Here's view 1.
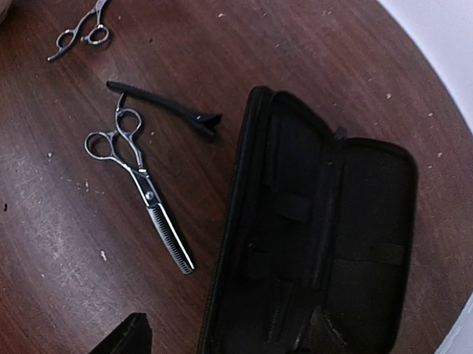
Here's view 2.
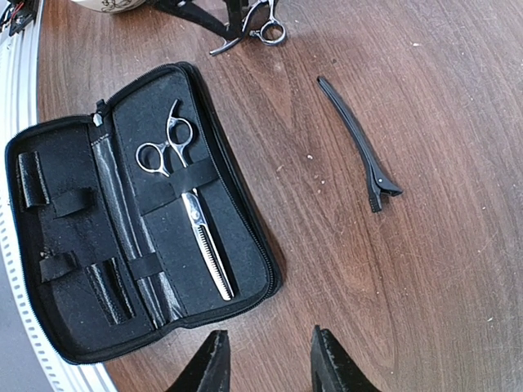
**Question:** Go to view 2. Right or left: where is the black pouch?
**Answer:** left

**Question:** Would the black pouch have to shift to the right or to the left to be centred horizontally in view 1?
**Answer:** left

